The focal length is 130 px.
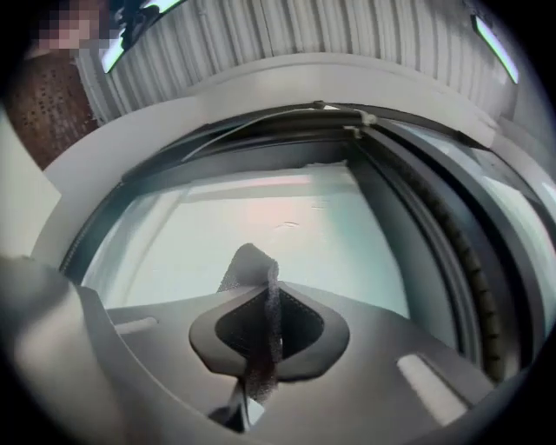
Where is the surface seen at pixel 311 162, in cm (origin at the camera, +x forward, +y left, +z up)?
(26.4, -7.4, 12.4)

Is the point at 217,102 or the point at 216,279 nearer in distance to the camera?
the point at 216,279

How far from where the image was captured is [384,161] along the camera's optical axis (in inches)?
5.69

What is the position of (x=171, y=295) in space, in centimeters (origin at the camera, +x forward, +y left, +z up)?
(14.0, 14.9, -10.8)

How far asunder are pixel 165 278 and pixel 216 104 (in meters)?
1.306

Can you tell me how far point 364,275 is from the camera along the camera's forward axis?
0.401 ft

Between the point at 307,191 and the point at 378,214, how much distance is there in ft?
0.391

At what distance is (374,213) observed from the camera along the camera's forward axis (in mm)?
168

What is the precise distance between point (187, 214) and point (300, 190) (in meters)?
0.238

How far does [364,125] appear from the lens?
7.31 inches

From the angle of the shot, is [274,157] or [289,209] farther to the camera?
[274,157]

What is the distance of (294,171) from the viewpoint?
274 millimetres

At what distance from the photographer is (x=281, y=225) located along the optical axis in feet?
0.619

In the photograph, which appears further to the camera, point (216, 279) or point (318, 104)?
point (318, 104)

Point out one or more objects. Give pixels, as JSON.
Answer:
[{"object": "cloth", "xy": [250, 265]}, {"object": "glass", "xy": [261, 235]}]

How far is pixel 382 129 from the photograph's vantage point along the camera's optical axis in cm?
16.4

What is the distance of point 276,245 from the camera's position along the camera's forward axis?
16.9 cm

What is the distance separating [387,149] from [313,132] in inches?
5.15
